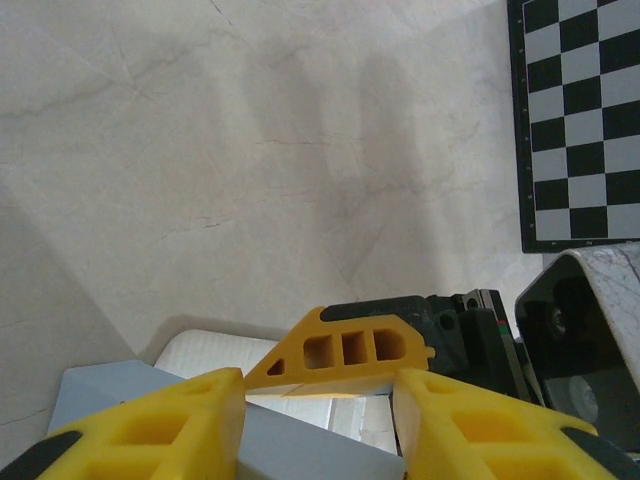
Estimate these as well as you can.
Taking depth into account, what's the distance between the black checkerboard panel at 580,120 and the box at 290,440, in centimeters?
55.9 centimeters.

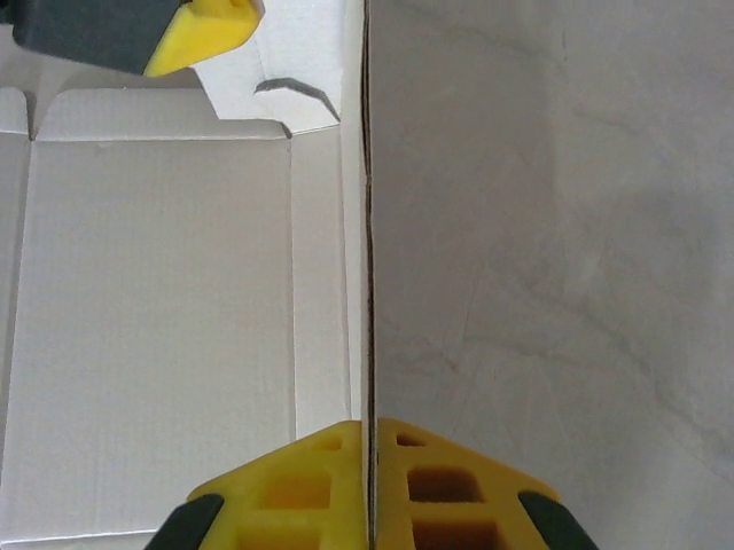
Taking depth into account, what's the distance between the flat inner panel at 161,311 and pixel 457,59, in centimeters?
21.2 centimeters.

